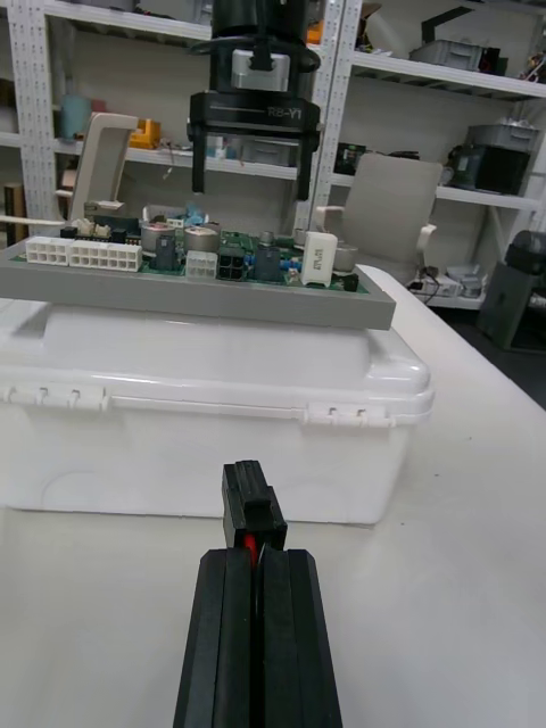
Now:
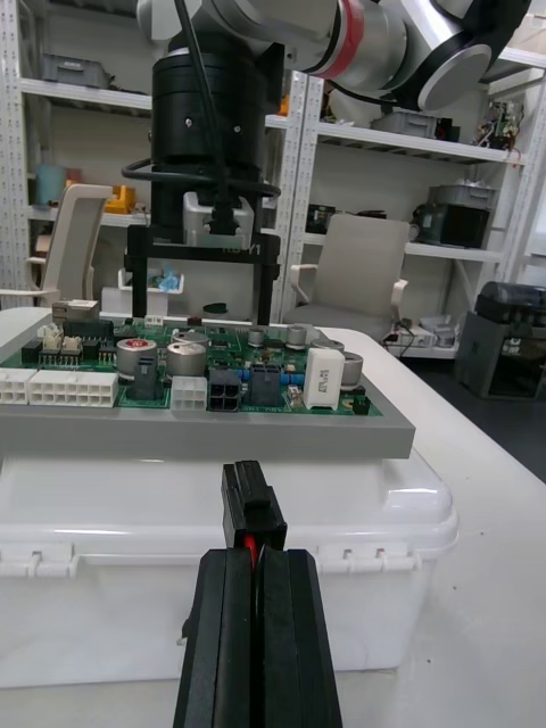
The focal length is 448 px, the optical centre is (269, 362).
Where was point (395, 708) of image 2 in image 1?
[368, 549]
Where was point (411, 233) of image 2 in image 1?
[444, 176]
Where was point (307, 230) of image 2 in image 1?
[335, 170]
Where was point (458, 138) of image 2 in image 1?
[505, 71]
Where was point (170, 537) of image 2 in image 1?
[183, 387]
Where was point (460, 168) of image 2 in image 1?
[503, 106]
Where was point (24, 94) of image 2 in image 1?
[47, 17]
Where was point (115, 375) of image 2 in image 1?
[139, 247]
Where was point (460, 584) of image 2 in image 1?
[441, 473]
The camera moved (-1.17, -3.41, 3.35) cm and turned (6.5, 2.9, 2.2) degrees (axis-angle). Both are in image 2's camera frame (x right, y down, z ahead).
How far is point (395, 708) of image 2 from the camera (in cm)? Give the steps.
Match in image 1: (368, 549)
Lens distortion: too large to triangulate
Depth by eye ≈ 21.9 cm
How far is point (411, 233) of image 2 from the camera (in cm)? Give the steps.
Match in image 1: (444, 176)
Lens distortion: small
Corrected for the turn = (444, 176) rotated by (-6.5, -2.9, -2.2) degrees = (406, 230)
Disparity in x = 406 - 411 = -5 px, too small to triangulate
Depth by eye ≈ 290.9 cm
